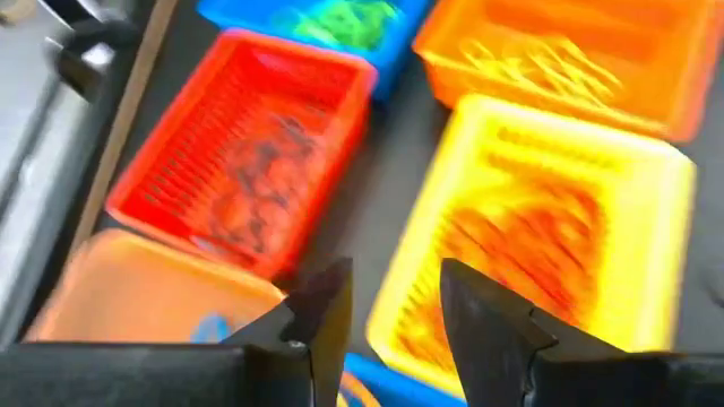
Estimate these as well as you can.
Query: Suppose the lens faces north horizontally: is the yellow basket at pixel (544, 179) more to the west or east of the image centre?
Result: east
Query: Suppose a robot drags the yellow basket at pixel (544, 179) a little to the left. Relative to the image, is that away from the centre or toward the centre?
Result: toward the centre
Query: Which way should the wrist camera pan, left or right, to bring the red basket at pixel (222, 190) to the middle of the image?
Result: left
